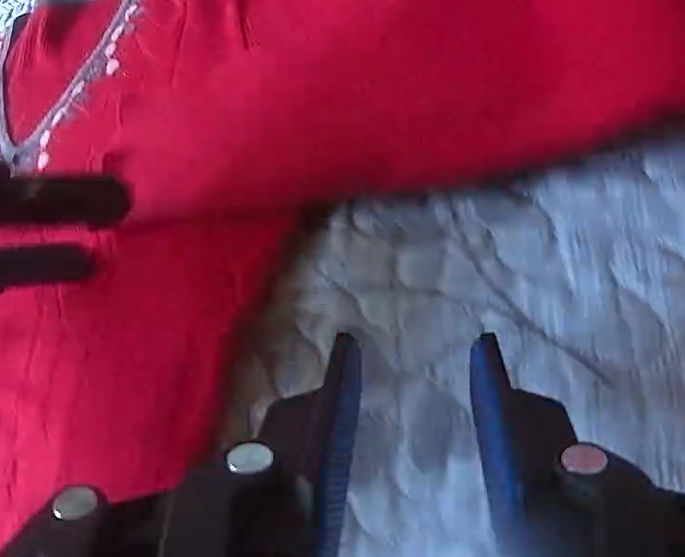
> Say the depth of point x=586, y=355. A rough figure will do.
147 millimetres from the camera.
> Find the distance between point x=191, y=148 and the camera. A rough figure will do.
The camera is 230 millimetres from point x=191, y=148.
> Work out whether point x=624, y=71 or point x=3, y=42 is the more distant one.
Point x=3, y=42 is the farther one.
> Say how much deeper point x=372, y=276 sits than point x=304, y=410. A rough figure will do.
It's 86 millimetres deeper.
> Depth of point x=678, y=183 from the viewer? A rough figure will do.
That's 149 millimetres.
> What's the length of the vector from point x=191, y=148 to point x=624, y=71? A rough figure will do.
I get 169 millimetres.
